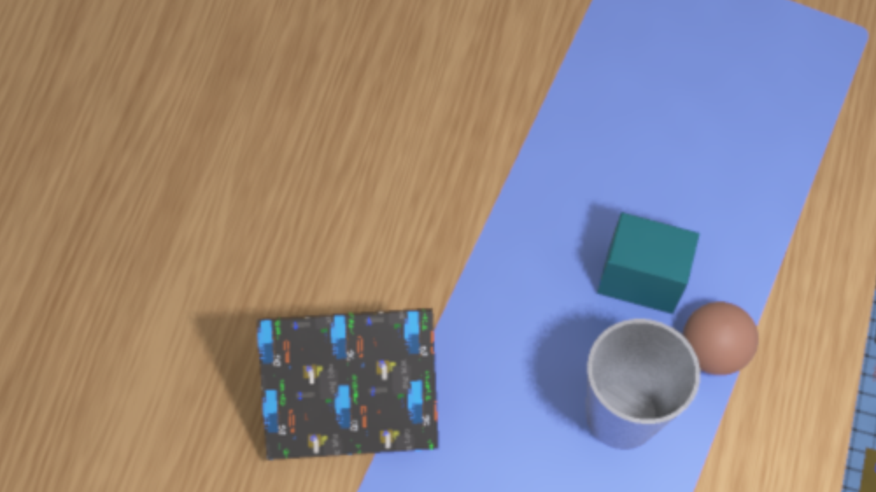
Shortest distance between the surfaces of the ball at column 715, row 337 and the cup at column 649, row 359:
3.0 centimetres
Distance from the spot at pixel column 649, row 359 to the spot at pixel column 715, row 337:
5.3 centimetres
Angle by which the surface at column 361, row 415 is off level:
37 degrees
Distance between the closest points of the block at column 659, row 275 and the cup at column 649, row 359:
5.7 centimetres
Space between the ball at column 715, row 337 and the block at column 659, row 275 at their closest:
1.4 centimetres
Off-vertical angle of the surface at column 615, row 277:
0 degrees
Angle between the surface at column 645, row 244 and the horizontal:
0 degrees
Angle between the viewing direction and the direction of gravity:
26 degrees
